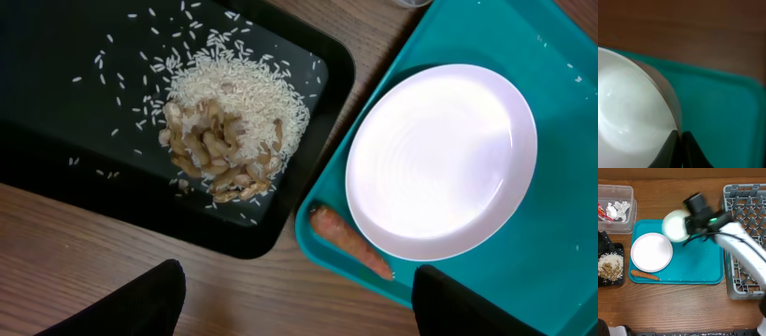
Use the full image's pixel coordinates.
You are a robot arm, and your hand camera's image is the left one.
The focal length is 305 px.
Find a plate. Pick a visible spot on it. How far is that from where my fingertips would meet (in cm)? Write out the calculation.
Where the fingertips would meet: at (296, 276), depth: about 9.5 cm
Plate: at (441, 159), depth: about 28.7 cm
Ahead = object depth - fingertip depth = 28.7 - 9.5 = 19.2 cm
Right of the fingertips: about 13.5 cm
Down from the fingertips: about -4.3 cm
Total distance = sqrt(ahead^2 + right^2 + down^2) = sqrt(19.2^2 + 13.5^2 + (-4.3)^2) = 23.9 cm
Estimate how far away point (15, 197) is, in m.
0.25
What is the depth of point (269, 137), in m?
0.25
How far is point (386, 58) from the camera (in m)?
0.26
